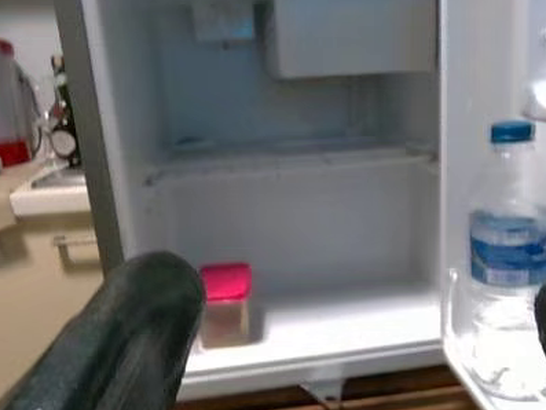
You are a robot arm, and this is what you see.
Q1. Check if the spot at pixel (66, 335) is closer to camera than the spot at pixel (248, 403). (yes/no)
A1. Yes

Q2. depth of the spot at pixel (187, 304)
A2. ~9.2cm

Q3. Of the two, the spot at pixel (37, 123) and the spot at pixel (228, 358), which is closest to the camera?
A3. The spot at pixel (228, 358)

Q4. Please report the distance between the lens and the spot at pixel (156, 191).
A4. ~60.2cm

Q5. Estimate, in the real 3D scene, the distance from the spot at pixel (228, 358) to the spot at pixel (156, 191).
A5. ~19.2cm

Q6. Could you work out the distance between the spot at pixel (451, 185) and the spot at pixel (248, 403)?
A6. ~31.5cm

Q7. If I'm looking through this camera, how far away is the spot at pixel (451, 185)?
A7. ~45.8cm

